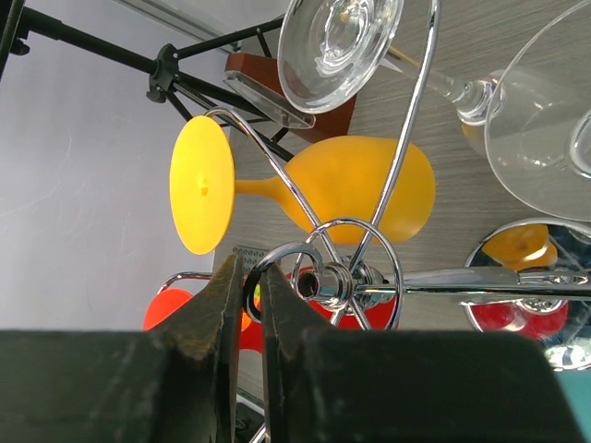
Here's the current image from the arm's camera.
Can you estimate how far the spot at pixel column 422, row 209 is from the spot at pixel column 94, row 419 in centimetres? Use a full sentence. The spot at pixel column 422, row 209 lies at a distance from the spot at pixel column 94, row 419 of about 28.5 cm.
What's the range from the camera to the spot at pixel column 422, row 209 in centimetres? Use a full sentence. The distance from the camera to the spot at pixel column 422, row 209 is 29.7 cm.
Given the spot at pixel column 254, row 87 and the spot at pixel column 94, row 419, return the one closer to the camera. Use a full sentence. Between the spot at pixel column 254, row 87 and the spot at pixel column 94, row 419, the one more in the foreground is the spot at pixel column 94, row 419.
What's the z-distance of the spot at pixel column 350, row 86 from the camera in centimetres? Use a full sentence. Seen from the camera, the spot at pixel column 350, row 86 lies at a depth of 16.4 cm.
